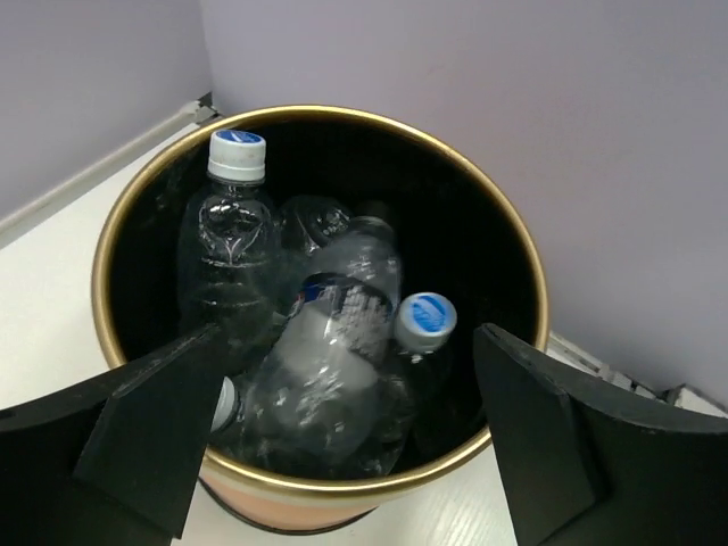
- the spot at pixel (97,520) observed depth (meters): 0.080
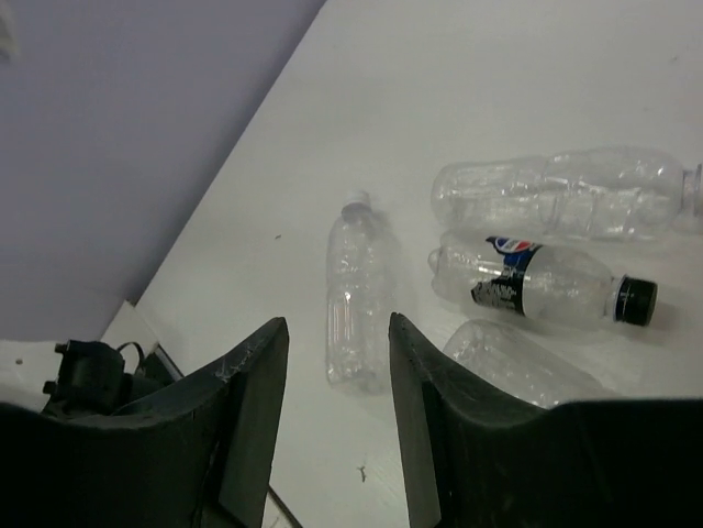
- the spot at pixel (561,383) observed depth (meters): 0.308
